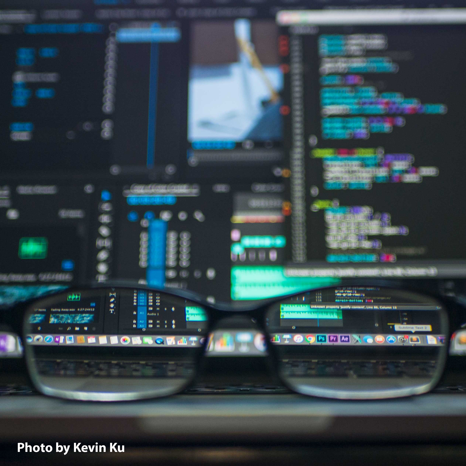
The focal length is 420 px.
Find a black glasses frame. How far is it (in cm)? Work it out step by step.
Position in the image: (245, 312)
Opposite edges: (16, 332), (450, 335)
Apparent size = sqrt((450 - 16)^2 + (335 - 332)^2) = 434 px
Real size ≈ 13.2 cm
Depth = focal length * real size / apparent size = 420 * 13.2 / 434 = 12.8 cm
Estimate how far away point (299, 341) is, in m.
0.132
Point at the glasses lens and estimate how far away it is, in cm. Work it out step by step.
Position in the image: (113, 344)
Opposite edges: (25, 345), (202, 340)
Apparent size = sqrt((202 - 25)^2 + (345 - 340)^2) = 177 px
Real size ≈ 5.5 cm
Depth = focal length * real size / apparent size = 420 * 5.5 / 177 = 13.1 cm
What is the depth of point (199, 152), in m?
0.192
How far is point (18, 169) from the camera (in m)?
0.191
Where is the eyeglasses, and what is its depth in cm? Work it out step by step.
Position in the image: (187, 327)
Opposite edges: (24, 340), (448, 340)
Apparent size = 448 - 24 = 424 px
Real size ≈ 13.2 cm
Depth = focal length * real size / apparent size = 420 * 13.2 / 424 = 13.1 cm
